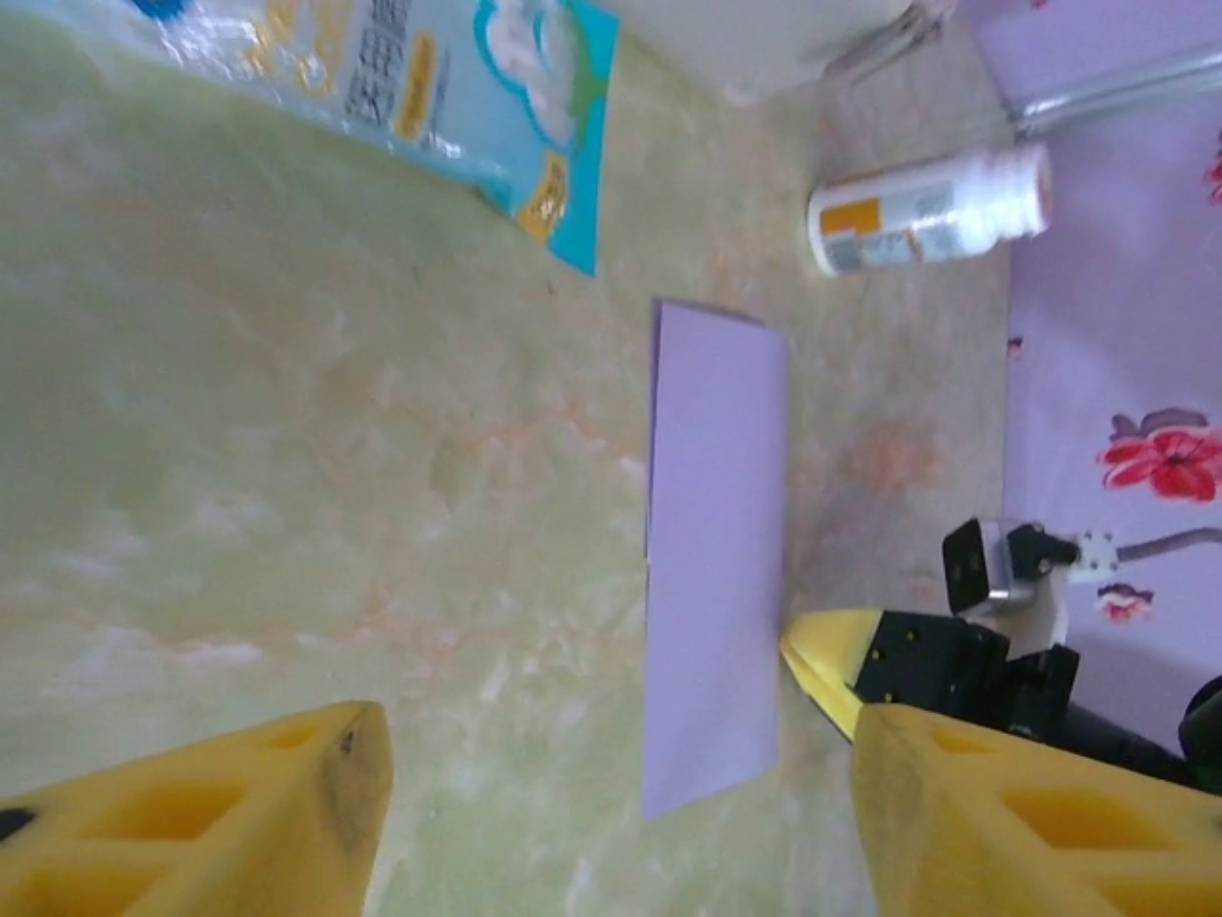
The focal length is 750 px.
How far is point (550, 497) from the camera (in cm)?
24.6
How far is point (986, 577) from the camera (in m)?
0.343
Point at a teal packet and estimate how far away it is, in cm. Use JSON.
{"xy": [482, 90], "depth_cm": 19.7}
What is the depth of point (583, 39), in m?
0.238
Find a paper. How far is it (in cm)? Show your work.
Pixel: (715, 543)
Edge pixels: (707, 793), (722, 314)
Size in pixels = √((722 − 707)² + (793 − 314)²) = 479 px
Physical size ≈ 20.6 cm
Depth = focal length × physical size / size in pixels = 750 × 20.6 / 479 = 32.3 cm
